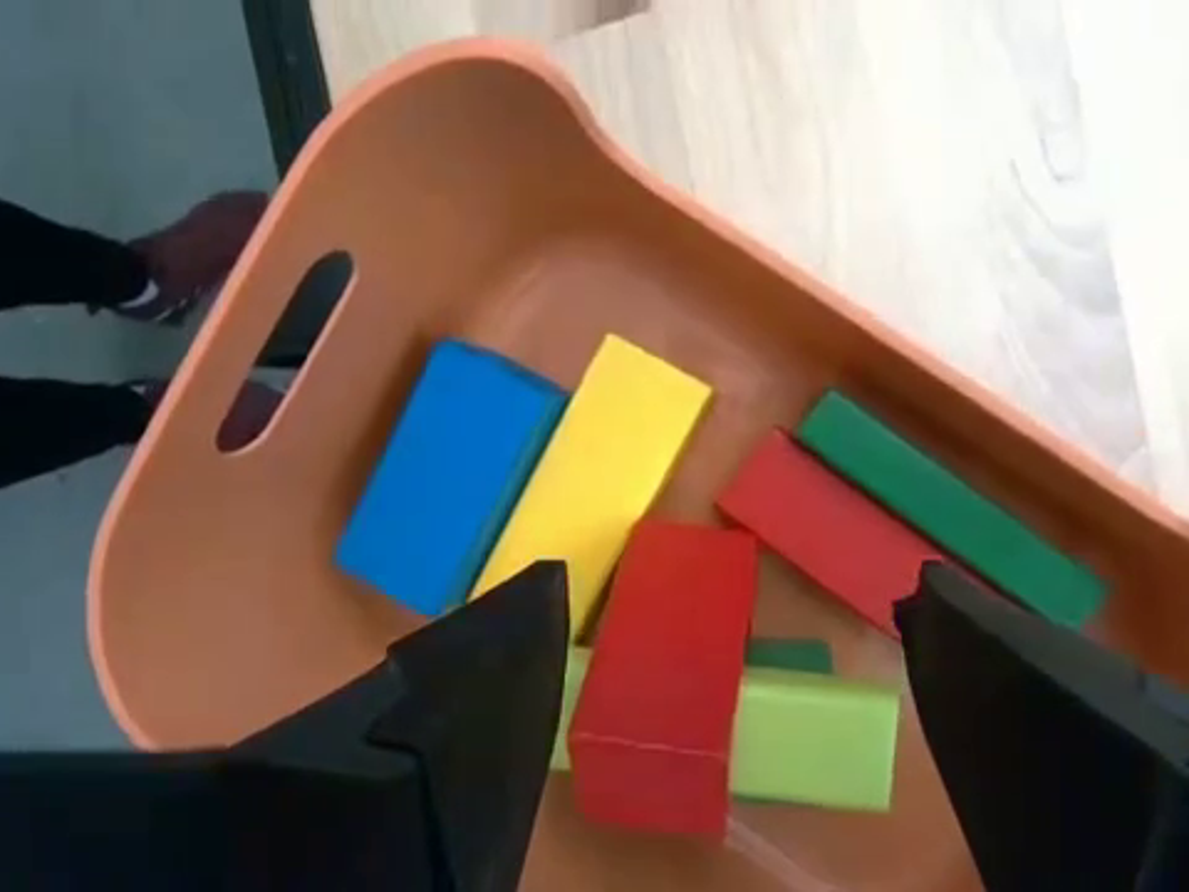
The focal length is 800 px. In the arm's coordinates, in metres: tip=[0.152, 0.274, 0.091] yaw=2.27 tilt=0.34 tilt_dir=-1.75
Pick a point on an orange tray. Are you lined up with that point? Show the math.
Orange tray: pixel (194, 533)
Spot straight below the gripper: (791, 501)
Gap right in the picture ≈ -0.116 m
Gap up in the picture ≈ -0.003 m
Picture right, in the arm's axes = (cos(yaw), sin(yaw)) = (cos(2.27), sin(2.27)) = (-0.644, 0.765)
Picture up, in the arm's axes = (-sin(yaw), cos(yaw)) = (-0.765, -0.644)
Move = gap right × picture right + gap up × picture up = -0.116 × (-0.644, 0.765) + (-0.003) × (-0.765, -0.644) = (0.077, -0.087) m
Target = tip + move = (0.152, 0.274) + (0.077, -0.087) = (0.229, 0.187) m
Length of the move = √(0.077² + (-0.087)²) = 0.116 m
Lined up (within 0.02 m)? 0.116 ≥ 0.02, so no
